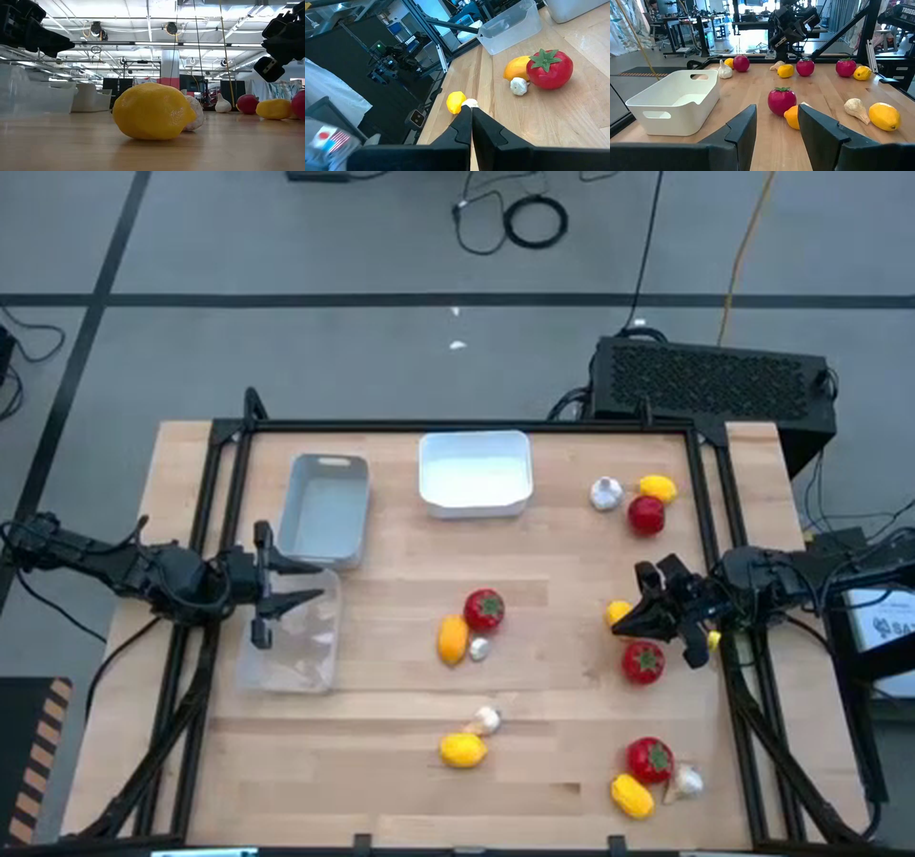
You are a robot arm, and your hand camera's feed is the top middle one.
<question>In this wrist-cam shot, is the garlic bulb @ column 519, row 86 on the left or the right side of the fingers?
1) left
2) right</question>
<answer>2) right</answer>
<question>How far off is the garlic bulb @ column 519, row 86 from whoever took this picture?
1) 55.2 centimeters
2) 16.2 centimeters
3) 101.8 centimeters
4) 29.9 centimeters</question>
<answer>4) 29.9 centimeters</answer>
